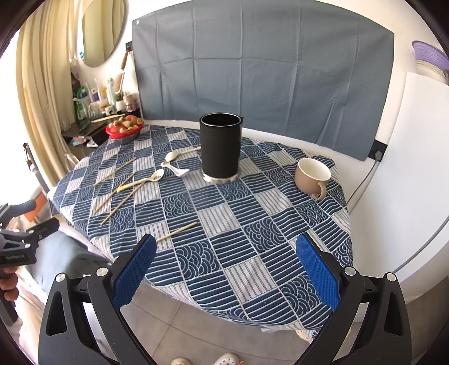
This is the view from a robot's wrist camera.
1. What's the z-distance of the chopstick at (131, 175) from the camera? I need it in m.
The depth is 0.487 m.
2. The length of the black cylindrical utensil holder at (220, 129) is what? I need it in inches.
It's about 7.6 in long.
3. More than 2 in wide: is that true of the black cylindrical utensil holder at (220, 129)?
yes
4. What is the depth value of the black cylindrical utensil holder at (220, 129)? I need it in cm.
Somewhere near 37.1 cm.
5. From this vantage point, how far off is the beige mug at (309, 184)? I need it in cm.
40.0 cm, roughly.
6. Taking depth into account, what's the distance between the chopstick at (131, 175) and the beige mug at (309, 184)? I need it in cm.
Just about 51.4 cm.
